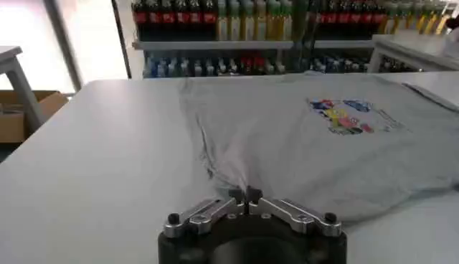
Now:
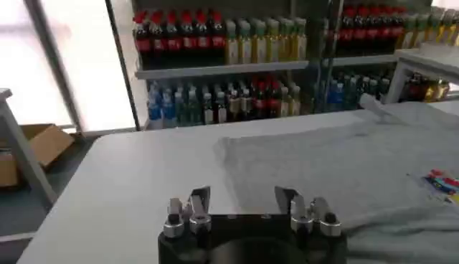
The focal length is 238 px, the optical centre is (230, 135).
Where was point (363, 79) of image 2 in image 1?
[346, 62]
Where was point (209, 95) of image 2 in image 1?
[199, 69]
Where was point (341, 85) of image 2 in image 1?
[324, 66]
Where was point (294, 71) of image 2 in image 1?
[281, 51]
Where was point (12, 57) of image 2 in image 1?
[21, 24]
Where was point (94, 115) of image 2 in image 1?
hidden
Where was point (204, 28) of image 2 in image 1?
[196, 4]
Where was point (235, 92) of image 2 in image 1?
[224, 67]
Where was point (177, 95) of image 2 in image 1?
[170, 67]
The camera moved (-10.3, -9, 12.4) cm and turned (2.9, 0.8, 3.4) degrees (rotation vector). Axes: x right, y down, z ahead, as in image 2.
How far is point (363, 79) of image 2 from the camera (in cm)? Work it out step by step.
Same point in image 1: (346, 62)
Lens distortion: small
With the camera's turn undone = (346, 62) rotated by (-2.9, -0.8, -3.4) degrees = (336, 69)
Disparity in x = 336 - 363 = -27 px
Pixels from centre = 336 - 230 = 106 px
Depth = (focal length · move right - pixels from centre · move ahead) / disparity = (238 · (-10.3) - 106 · 12.4) / (-27) = (-2451.4 - 1314.4) / (-27) = -3765.8 / (-27) = 139.5 cm
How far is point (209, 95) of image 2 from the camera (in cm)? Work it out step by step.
Same point in image 1: (199, 69)
Lens distortion: small
With the camera's turn undone = (199, 69) rotated by (-2.9, -0.8, -3.4) degrees = (193, 84)
Disparity in x = 193 - 209 = -16 px
Pixels from centre = 193 - 230 = -37 px
Depth = (focal length · move right - pixels from centre · move ahead) / disparity = (238 · (-10.3) - (-37) · 12.4) / (-16) = (-2451.4 - (-458.8)) / (-16) = -1992.6 / (-16) = 124.5 cm
